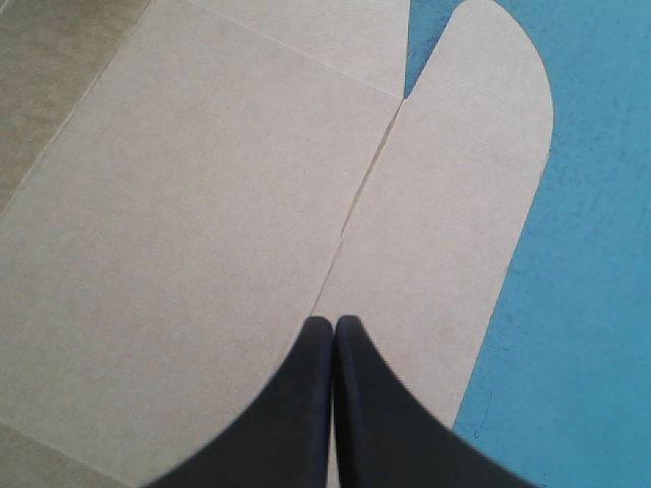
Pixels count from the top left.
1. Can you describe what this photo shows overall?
A large, flat piece of beige cardboard with creases and flaps fills most of the view. A blue surface shows along the right side, and two dark pointed gripper fingers come in from the bottom edge.
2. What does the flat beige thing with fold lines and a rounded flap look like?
An unfolded cardboard box
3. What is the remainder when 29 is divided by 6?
5
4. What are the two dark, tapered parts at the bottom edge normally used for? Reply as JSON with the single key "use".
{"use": "gripping and picking up objects"}
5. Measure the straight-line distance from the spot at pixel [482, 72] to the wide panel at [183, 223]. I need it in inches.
Approximately 9 in
